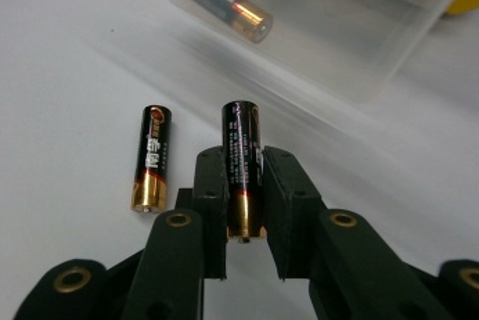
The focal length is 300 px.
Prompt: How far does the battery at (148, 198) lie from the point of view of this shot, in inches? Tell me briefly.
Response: The range from the camera to the battery at (148, 198) is 4.9 in.

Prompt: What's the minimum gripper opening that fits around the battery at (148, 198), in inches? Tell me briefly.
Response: The breadth of the battery at (148, 198) is about 0.5 in.

